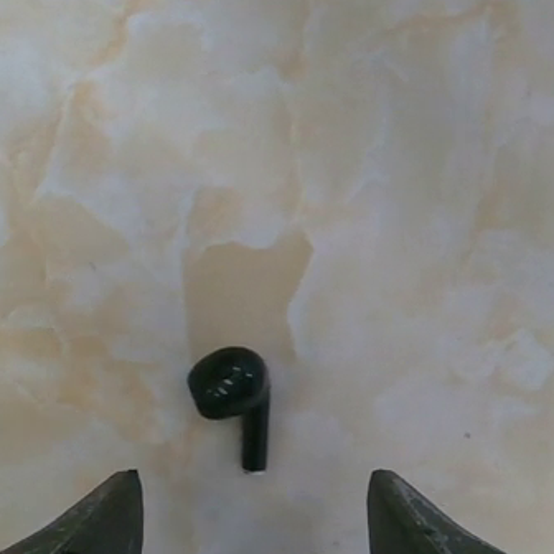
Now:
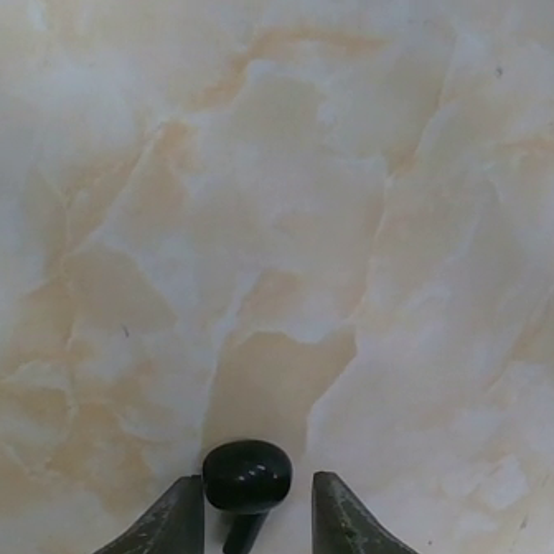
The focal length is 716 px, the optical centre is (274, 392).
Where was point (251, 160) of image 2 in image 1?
[154, 97]
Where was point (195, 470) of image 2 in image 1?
[186, 386]
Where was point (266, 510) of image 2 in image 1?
[268, 410]
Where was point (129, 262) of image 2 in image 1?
[77, 205]
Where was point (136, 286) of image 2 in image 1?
[88, 224]
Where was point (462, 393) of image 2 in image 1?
[438, 271]
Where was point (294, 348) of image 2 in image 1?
[249, 255]
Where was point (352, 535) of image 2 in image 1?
on the gripper
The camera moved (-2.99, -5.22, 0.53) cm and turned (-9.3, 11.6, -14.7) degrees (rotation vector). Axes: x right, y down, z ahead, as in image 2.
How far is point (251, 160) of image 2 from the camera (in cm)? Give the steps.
Same point in image 1: (154, 97)
Lens distortion: small
With the camera's turn undone = (154, 97) rotated by (9.3, -11.6, 14.7) degrees = (89, -113)
Shift in y = -113 - 160 = -273 px
Pixels from centre = -113 - 392 = -505 px
Depth = (focal length · move down - pixels from centre · move ahead) / shift = (716 · (-5.22) - (-505) · 0.53) / (-273) = (-3737.52 - (-267.65)) / (-273) = -3469.87 / (-273) = 12.7 cm
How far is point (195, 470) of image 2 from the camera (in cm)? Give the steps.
Same point in image 1: (186, 386)
Lens distortion: small
With the camera's turn undone = (186, 386) rotated by (9.3, -11.6, 14.7) degrees = (52, 223)
Shift in y = 223 - 470 = -247 px
Pixels from centre = 223 - 392 = -169 px
Depth = (focal length · move down - pixels from centre · move ahead) / shift = (716 · (-5.22) - (-169) · 0.53) / (-247) = (-3737.52 - (-89.57)) / (-247) = -3647.95 / (-247) = 14.8 cm
